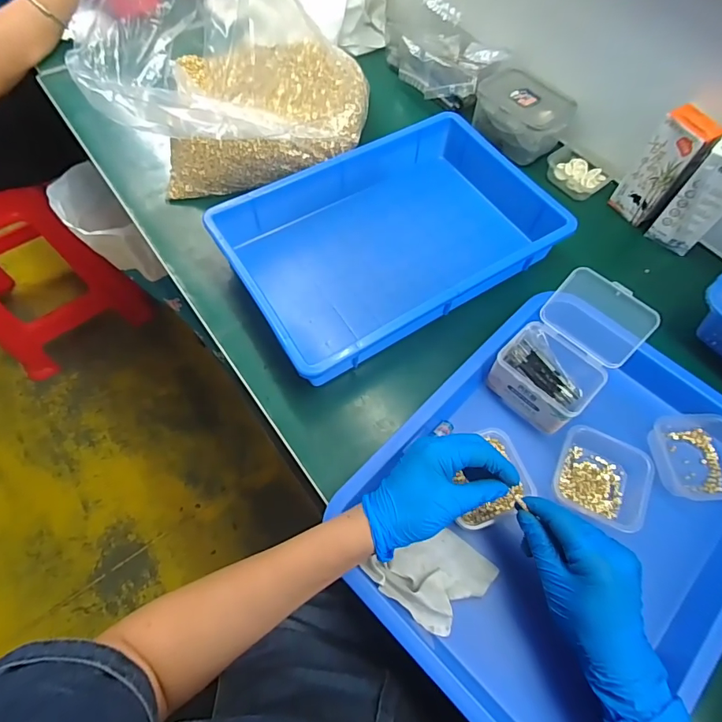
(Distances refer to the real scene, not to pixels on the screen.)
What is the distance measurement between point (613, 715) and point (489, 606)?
10.9 cm

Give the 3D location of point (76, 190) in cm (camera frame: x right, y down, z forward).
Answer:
(-50.4, -30.2, 78.2)

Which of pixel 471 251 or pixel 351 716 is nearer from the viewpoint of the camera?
pixel 351 716

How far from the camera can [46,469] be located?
3.988 feet

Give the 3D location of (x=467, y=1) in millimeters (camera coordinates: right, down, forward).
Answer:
(171, -574, 707)

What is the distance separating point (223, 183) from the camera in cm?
57.8

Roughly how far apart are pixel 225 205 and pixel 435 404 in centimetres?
33.1

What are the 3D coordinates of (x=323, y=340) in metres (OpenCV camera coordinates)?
(-0.043, -0.023, 0.504)

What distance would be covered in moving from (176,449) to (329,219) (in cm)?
93.2

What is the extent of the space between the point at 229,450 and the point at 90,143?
843 millimetres

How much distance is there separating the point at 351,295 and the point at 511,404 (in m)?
0.219

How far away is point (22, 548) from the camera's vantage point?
113.3 centimetres

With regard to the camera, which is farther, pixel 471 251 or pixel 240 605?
pixel 471 251

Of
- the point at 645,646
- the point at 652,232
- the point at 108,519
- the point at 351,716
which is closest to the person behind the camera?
the point at 645,646

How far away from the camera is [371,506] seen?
334 mm

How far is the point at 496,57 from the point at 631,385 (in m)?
0.505

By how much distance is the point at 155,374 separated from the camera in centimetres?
136.2

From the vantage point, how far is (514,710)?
1.171ft

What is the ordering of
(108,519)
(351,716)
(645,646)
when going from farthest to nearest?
(108,519)
(351,716)
(645,646)

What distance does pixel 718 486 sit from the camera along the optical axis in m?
0.433

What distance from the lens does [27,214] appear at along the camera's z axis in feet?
3.458

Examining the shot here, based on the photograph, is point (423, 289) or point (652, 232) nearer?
point (423, 289)

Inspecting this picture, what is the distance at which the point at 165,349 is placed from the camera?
1383 millimetres
